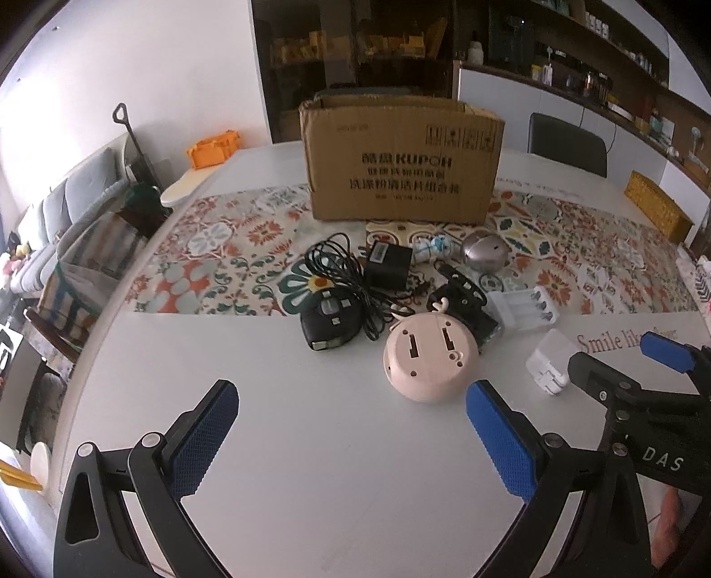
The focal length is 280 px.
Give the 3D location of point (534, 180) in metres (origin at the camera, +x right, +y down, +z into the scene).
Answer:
(0.392, -0.244, 0.482)

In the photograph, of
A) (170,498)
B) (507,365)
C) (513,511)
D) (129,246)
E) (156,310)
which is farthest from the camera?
(129,246)

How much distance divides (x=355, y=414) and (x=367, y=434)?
0.059 ft

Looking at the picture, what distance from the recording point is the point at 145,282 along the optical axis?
1.011ft

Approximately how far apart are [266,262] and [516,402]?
29.9cm

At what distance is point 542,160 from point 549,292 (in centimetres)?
59.4

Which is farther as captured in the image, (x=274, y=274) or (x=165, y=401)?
(x=274, y=274)

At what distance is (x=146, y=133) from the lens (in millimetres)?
1300

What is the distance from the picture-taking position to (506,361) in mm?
211

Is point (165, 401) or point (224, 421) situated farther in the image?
point (165, 401)

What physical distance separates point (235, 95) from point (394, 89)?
1.025 metres

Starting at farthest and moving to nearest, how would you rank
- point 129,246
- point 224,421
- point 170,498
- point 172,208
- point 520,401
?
point 172,208 > point 129,246 > point 520,401 > point 224,421 > point 170,498

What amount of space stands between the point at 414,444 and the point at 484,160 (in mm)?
299

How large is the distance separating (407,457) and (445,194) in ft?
0.951

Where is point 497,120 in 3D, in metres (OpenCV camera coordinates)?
(0.156, -0.189, 0.235)

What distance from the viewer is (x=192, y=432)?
0.066 m

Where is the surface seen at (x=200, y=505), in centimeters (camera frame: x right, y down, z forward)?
(-11.7, 16.1, 13.5)

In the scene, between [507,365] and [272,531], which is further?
[507,365]

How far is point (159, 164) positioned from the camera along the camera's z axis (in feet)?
4.898

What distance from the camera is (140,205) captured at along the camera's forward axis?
0.416 m

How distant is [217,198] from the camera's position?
1.505 feet

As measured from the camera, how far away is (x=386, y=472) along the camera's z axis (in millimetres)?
159

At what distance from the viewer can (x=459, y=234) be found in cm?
33.8
